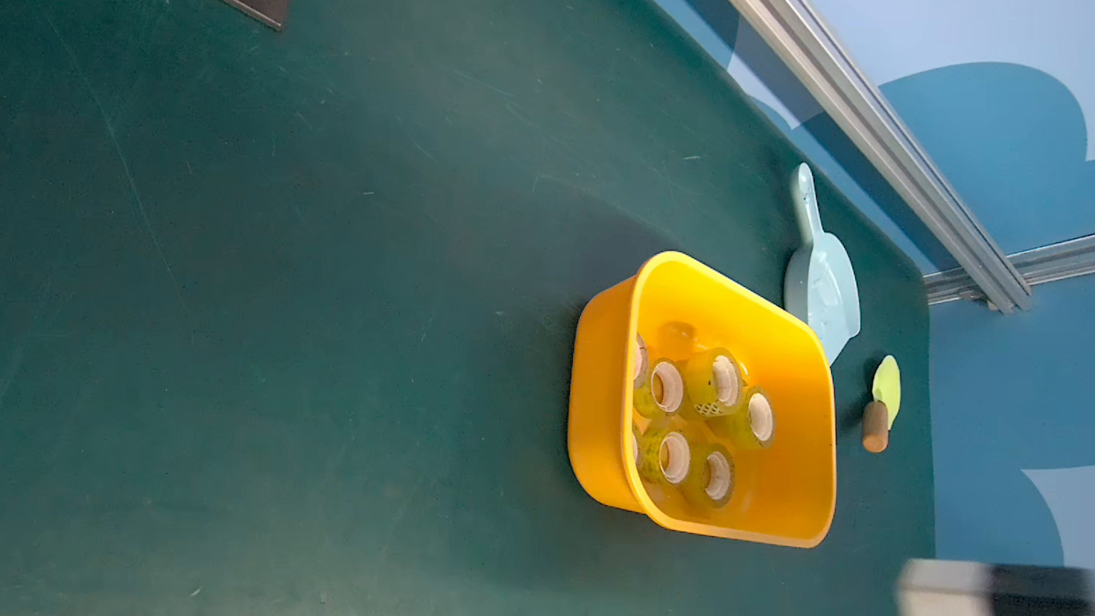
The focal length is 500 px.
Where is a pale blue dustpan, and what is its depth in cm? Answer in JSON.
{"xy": [820, 281], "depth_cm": 52.4}
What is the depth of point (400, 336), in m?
0.280
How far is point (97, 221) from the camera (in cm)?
21.3
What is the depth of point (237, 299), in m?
0.239
